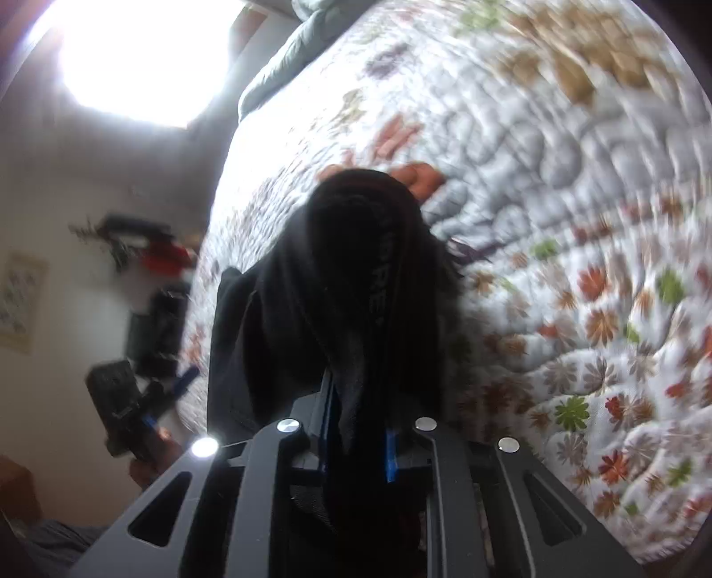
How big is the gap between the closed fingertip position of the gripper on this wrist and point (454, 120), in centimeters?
16.2

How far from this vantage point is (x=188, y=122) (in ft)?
5.491

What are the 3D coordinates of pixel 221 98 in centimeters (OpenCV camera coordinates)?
(-108.7, -166.3, 154.8)

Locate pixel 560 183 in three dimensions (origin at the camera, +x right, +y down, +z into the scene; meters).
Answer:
(0.089, -0.052, 0.086)

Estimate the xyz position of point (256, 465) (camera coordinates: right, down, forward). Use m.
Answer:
(-0.026, 0.042, 0.059)

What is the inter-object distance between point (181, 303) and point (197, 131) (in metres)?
1.534

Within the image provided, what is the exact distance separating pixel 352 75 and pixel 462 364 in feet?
1.348

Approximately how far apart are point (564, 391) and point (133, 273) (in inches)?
114.41

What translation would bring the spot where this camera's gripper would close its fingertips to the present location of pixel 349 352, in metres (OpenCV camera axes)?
(-0.003, -0.019, -0.036)

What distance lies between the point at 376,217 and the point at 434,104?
12.9 cm

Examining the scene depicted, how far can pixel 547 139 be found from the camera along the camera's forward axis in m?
0.087

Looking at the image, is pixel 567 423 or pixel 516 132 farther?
pixel 516 132

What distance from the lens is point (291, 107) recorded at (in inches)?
23.02

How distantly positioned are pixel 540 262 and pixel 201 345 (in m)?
0.719

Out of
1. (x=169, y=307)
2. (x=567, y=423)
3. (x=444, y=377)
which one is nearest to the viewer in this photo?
(x=567, y=423)

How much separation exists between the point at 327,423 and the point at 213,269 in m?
0.735

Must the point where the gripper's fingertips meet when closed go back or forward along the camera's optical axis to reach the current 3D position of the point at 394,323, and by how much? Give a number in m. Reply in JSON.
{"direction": "back", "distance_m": 0.031}

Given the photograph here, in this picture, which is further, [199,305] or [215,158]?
[215,158]

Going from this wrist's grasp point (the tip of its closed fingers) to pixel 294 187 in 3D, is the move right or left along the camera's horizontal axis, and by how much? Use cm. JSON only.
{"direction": "left", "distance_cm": 8.1}

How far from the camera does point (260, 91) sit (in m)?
1.005

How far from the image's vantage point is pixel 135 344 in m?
1.842

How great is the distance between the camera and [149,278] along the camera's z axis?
2071 millimetres

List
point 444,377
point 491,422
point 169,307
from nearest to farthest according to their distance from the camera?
point 491,422 < point 444,377 < point 169,307

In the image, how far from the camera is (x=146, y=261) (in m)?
1.978

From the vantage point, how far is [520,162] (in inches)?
3.95

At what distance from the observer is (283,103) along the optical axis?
716mm

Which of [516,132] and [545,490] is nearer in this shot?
[545,490]
